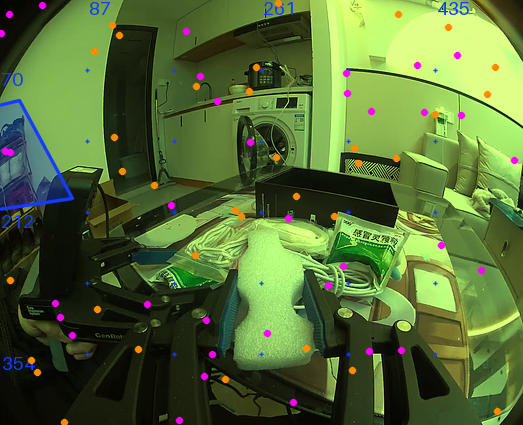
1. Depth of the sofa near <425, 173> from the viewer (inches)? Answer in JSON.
{"answer_in": 28.7}
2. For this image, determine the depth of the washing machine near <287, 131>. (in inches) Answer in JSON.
{"answer_in": 47.9}
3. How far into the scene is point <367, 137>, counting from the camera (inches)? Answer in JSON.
{"answer_in": 56.8}
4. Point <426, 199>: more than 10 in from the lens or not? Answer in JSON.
{"answer": true}
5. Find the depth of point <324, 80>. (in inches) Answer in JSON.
{"answer_in": 38.5}
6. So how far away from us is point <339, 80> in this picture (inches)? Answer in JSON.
{"answer_in": 43.8}
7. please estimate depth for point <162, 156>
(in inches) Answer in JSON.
{"answer_in": 81.5}
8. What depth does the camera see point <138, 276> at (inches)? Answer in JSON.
{"answer_in": 7.6}
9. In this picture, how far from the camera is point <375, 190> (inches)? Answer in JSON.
{"answer_in": 11.3}
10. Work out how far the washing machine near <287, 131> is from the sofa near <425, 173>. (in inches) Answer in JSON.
{"answer_in": 34.6}
